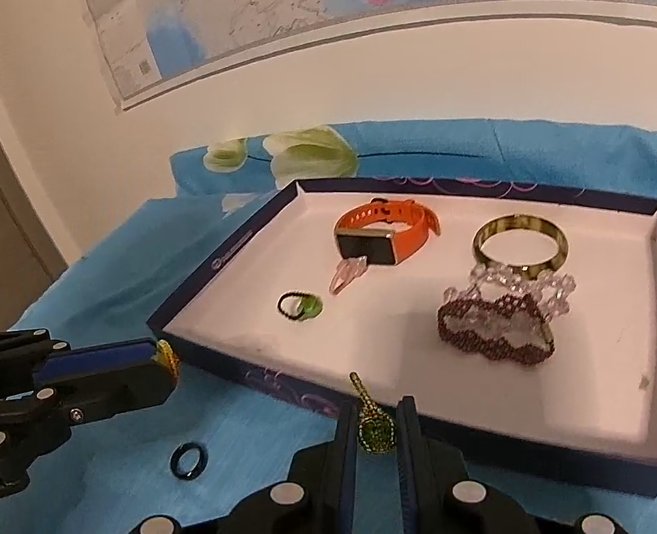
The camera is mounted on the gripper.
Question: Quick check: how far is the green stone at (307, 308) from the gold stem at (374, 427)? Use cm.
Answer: 13.7 cm

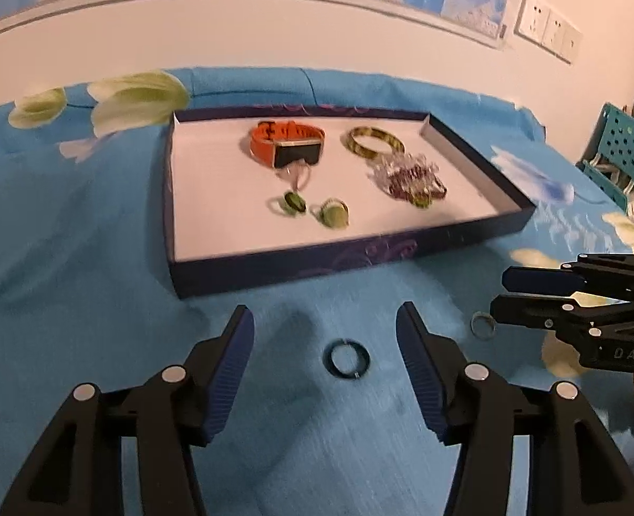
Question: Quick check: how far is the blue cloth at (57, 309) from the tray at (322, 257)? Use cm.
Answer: 15.8 cm

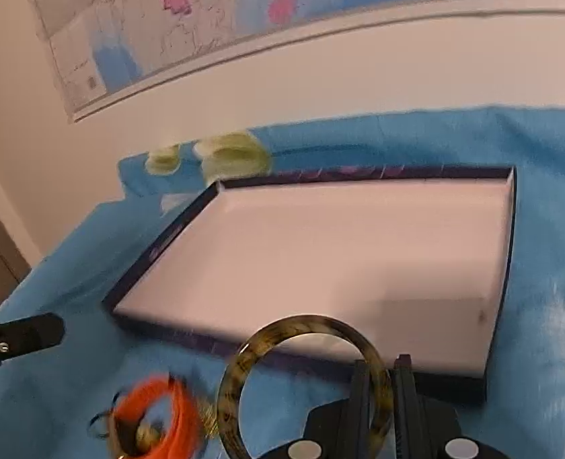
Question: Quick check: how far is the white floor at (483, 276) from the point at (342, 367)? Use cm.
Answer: 11.1 cm

